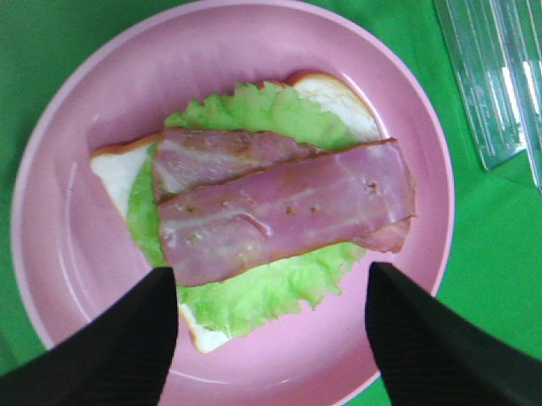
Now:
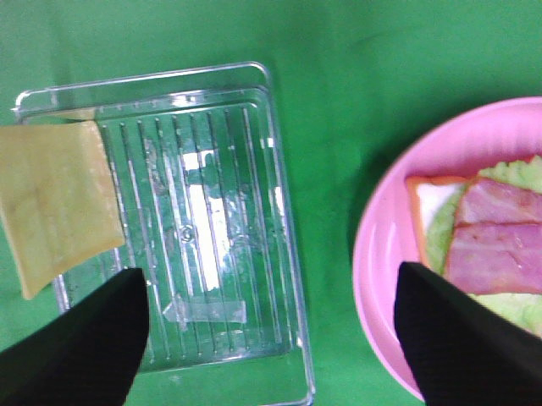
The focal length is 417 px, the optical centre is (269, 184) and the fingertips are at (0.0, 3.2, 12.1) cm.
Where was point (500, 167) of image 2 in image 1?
[192, 108]
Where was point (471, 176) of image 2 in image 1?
[162, 129]
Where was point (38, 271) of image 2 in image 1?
out of view
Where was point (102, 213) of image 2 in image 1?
out of view
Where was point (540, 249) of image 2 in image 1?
[279, 201]
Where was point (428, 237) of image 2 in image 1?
[131, 227]
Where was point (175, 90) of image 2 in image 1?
out of view
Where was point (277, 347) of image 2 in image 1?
out of view
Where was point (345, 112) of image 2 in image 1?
out of view
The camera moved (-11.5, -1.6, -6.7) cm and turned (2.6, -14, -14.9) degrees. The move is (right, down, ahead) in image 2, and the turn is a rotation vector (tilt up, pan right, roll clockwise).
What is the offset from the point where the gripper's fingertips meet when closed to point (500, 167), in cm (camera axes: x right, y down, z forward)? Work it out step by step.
Same point in image 1: (192, 108)
Lens distortion: small
Without the rotation = (192, 108) rotated by (-2.6, 14, 14.9) degrees = (313, 124)
Parallax in x = 313 - 500 = -187 px
Pixels from centre = 313 - 269 = 44 px
Depth = (focal length * move right - pixels from centre * move ahead) / parallax = (417 * (-11.5) - 44 * (-6.7)) / (-187) = (-4795.5 - (-294.8)) / (-187) = -4500.7 / (-187) = 24.1 cm
Right of the camera ~ 13.2 cm
Down from the camera ~ -1.0 cm
From the fingertips = (right, down, depth) - fingertips = (13.2, -1.0, 24.1) - (0.0, 3.2, 12.1) = (13.2, -4.2, 12.0) cm
If I closed now, would that point be between the fingertips? no
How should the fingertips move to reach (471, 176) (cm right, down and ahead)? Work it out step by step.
Same point in image 1: (162, 129)
Lens distortion: small
Without the rotation = (162, 129) rotated by (-2.6, 14, 14.9) degrees = (280, 137)
Parallax in x = 280 - 471 = -191 px
Pixels from centre = 280 - 269 = 11 px
Depth = (focal length * move right - pixels from centre * move ahead) / parallax = (417 * (-11.5) - 11 * (-6.7)) / (-191) = (-4795.5 - (-73.7)) / (-191) = -4721.8 / (-191) = 24.7 cm
Right of the camera = (x - centre x) * depth / focal length = (471 - 269) * 24.7 / 417 = 12.0 cm
Down from the camera = (y - centre y) * depth / focal length = (176 - 184) * 24.7 / 417 = -0.5 cm
From the fingertips = (right, down, depth) - fingertips = (12.0, -0.5, 24.7) - (0.0, 3.2, 12.1) = (12.0, -3.7, 12.6) cm
If I closed now, would that point be between the fingertips? no
